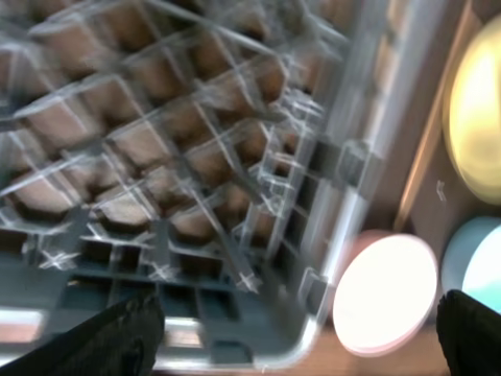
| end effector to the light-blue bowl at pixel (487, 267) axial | 254 millimeters |
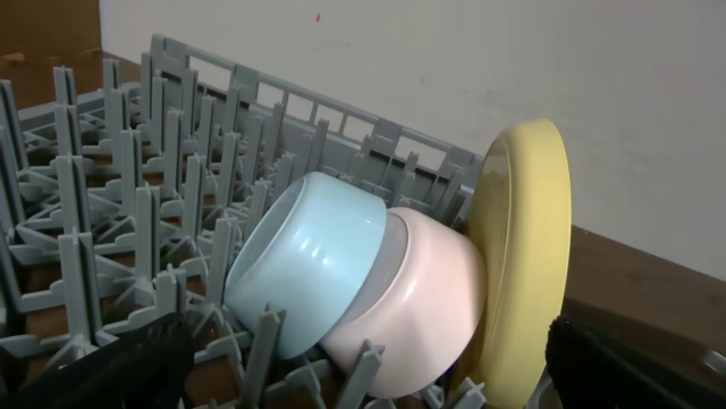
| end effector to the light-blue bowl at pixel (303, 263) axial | 87 millimeters |
